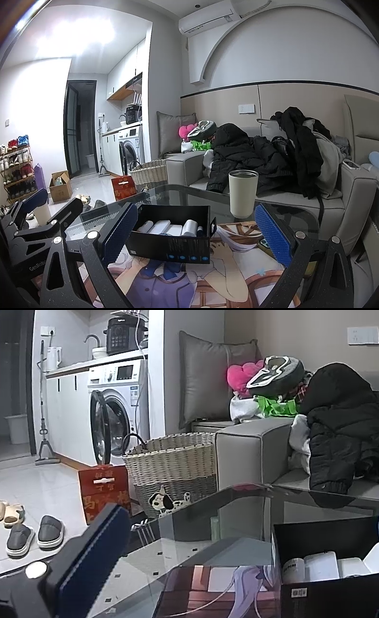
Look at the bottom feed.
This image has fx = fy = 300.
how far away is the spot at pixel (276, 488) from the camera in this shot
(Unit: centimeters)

~67.7 cm

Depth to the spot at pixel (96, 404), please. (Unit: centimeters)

~174.8 cm

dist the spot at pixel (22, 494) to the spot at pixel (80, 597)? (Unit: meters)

~2.183 m

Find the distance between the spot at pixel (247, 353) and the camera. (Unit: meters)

~1.595 m

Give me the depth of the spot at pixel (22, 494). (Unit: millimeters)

~1905 mm

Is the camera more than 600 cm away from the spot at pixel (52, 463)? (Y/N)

N

